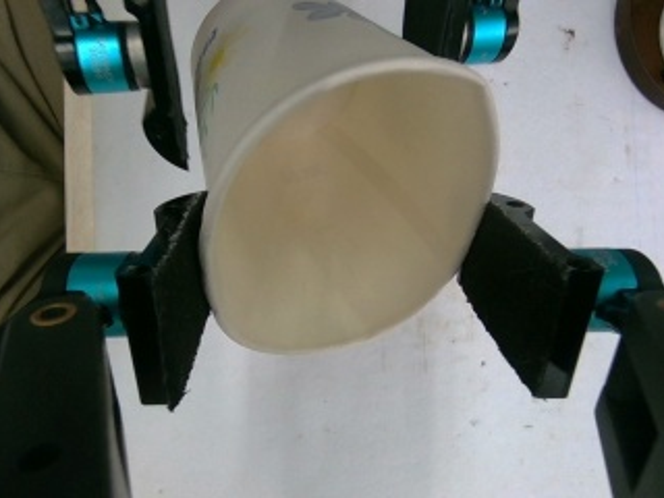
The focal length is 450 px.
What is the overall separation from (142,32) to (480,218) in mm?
81

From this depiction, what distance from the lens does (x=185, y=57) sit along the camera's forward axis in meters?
0.218

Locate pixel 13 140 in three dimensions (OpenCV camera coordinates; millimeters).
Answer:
(-211, -72, 283)

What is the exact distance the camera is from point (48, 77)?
0.968ft

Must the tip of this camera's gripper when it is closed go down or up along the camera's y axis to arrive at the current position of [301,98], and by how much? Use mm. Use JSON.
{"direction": "up", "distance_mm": 29}

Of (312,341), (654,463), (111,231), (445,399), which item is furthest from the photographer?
(445,399)

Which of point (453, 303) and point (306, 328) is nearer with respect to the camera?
point (306, 328)

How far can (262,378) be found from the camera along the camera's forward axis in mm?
224

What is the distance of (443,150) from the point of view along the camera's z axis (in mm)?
96

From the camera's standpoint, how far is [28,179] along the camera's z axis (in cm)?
28.9

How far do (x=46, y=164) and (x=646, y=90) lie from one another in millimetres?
382

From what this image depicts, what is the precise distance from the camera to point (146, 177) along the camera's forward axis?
214 mm

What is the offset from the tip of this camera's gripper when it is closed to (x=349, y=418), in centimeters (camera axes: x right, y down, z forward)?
(0.7, 8.1, 12.0)

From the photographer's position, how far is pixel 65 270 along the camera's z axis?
0.072m

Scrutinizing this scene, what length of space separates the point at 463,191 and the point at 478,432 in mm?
194

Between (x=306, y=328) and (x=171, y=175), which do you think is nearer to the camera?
(x=306, y=328)

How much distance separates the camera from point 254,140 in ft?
0.230

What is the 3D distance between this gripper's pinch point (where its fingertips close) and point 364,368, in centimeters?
13.5

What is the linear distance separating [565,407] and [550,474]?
0.037m

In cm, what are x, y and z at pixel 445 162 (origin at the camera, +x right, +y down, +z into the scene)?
(2.4, -1.8, 9.7)

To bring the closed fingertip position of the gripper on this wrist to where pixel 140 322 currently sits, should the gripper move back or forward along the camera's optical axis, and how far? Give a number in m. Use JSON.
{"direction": "back", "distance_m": 0.044}

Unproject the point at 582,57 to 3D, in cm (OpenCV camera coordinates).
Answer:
(14.3, -11.1, 26.8)

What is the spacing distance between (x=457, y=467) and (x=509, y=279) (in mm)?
195

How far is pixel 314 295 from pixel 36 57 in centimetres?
30.3

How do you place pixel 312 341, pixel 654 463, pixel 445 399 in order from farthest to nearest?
1. pixel 445 399
2. pixel 312 341
3. pixel 654 463

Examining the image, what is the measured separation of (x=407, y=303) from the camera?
0.357 feet

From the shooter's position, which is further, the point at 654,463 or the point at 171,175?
the point at 171,175
